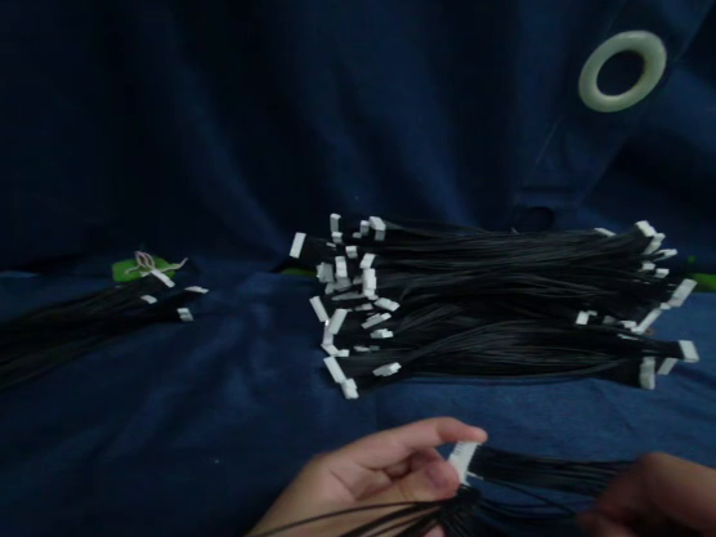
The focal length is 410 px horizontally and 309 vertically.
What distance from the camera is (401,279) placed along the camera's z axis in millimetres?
366

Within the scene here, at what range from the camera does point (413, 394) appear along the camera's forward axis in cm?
31.0

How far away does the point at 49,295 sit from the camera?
470 mm

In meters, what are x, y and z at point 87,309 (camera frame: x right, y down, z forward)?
(-0.278, 0.059, 0.444)

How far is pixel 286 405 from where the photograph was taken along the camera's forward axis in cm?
29.8

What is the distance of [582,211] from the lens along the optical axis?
48.2 centimetres

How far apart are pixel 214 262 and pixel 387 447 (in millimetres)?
440

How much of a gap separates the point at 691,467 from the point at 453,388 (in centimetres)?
21.7

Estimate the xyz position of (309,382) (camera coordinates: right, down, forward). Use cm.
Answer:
(-4.1, 12.6, 32.4)

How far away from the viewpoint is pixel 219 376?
333 millimetres

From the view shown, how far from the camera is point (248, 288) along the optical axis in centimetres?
49.8

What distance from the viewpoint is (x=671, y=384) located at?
316mm

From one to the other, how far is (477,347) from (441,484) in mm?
211

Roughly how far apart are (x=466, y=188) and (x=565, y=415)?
32.1 centimetres

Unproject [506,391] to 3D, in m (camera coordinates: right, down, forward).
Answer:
(0.122, 0.134, 0.309)

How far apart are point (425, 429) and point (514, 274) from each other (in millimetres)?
238

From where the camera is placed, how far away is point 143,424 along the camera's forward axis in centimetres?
27.6

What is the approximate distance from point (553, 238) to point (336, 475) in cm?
34.4
